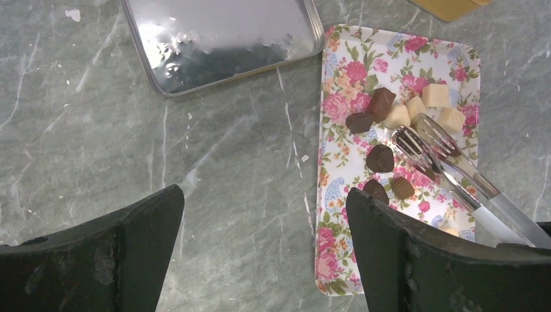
how far the floral tray seen at [334, 260] from gripper fingers
(Unit: millimeters) Answer in a sentence.
Answer: The separation between the fingertips and the floral tray seen at [334, 260] measures 209 millimetres.
